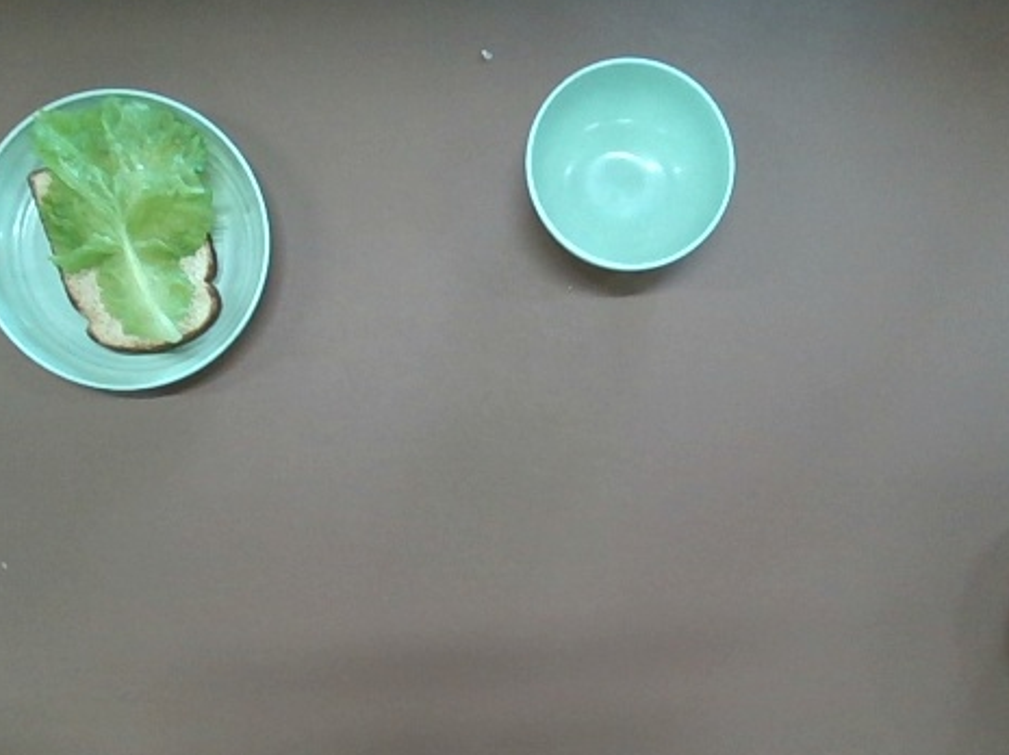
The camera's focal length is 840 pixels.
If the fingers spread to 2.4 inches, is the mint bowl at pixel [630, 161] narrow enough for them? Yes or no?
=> no
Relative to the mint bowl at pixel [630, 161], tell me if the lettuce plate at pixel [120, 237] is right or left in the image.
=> left
